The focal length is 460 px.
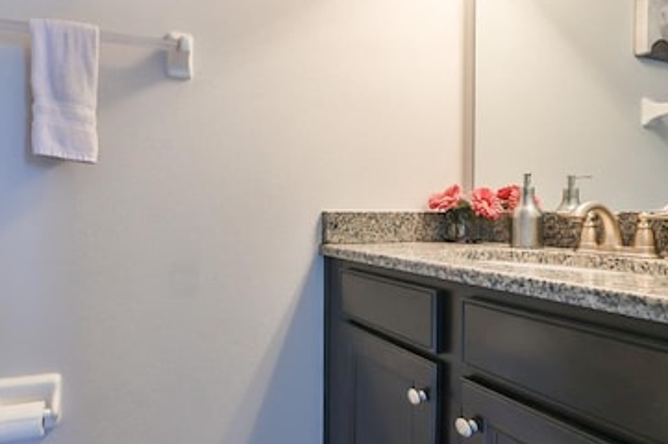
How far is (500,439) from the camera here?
762mm

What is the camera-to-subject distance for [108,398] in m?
1.07

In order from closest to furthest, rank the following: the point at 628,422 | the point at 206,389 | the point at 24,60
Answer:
1. the point at 628,422
2. the point at 24,60
3. the point at 206,389

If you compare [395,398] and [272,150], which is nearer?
[395,398]

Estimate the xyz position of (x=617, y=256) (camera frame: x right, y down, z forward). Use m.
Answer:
(0.64, 0.09, 1.15)

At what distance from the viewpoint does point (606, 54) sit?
1314mm

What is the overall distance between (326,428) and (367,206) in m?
0.68

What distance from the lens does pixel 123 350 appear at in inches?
42.9

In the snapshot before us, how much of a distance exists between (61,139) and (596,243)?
1.33 metres

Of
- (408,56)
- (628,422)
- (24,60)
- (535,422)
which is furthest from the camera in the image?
(408,56)

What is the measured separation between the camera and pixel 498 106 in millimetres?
1565

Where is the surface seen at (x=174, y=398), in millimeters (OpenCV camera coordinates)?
(-431, 473, 1145)

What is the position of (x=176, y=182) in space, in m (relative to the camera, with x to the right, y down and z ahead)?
(-0.42, -0.10, 1.16)

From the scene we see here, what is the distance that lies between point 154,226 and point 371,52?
2.76 feet

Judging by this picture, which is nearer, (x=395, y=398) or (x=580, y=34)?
(x=395, y=398)

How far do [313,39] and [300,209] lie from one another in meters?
0.50

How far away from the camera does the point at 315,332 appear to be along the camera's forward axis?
1345 millimetres

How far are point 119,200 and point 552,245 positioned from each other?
1201mm

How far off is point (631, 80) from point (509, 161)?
0.38 m

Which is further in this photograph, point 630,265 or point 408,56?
point 408,56

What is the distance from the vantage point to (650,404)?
1.88ft

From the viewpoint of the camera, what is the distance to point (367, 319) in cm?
114

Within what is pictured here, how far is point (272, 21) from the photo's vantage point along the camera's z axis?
4.28 ft
